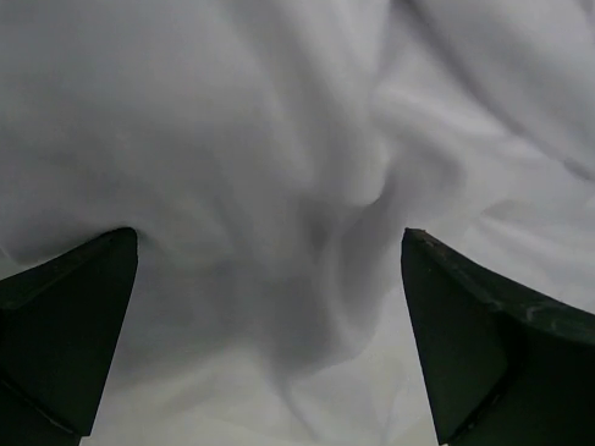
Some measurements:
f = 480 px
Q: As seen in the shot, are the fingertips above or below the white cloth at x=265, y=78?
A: below
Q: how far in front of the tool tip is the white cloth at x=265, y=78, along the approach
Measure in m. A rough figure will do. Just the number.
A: 0.03
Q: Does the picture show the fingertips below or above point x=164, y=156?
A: below
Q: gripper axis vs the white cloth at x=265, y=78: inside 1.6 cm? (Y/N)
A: N
